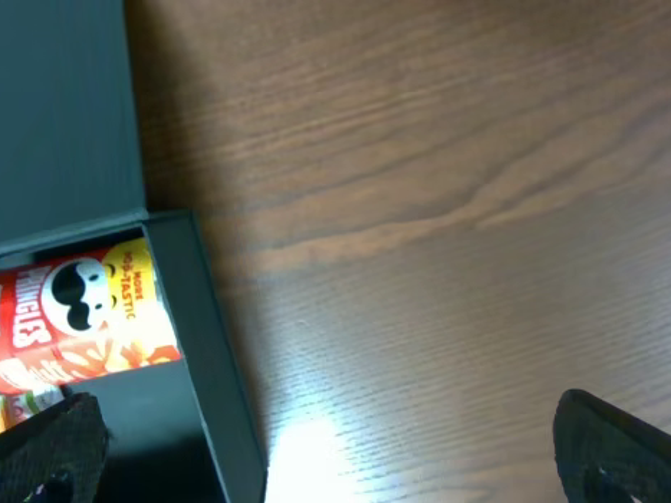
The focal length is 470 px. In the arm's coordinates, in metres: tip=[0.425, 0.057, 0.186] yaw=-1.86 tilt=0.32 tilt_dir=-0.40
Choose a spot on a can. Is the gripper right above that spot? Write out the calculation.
Can: pixel (65, 322)
Where the gripper would land: (312, 278)
Error right in the image ≈ -0.116 m
Error up in the image ≈ -0.010 m
Image right, in the arm's axes = (cos(yaw), sin(yaw)) = (cos(-1.86), sin(-1.86)) = (-0.285, -0.958)
Image up, in the arm's axes = (-sin(yaw), cos(yaw)) = (0.958, -0.285)
Move = error right × image right + error up × image up = -0.116 × (-0.285, -0.958) + (-0.010) × (0.958, -0.285) = (0.023, 0.114) m
New position = tip + move = (0.425, 0.057) + (0.023, 0.114) = (0.448, 0.171) m
Distance to move = √(0.023² + 0.114²) = 0.116 m
Lined up (within 0.02 m)? 0.116 ≥ 0.02, so no
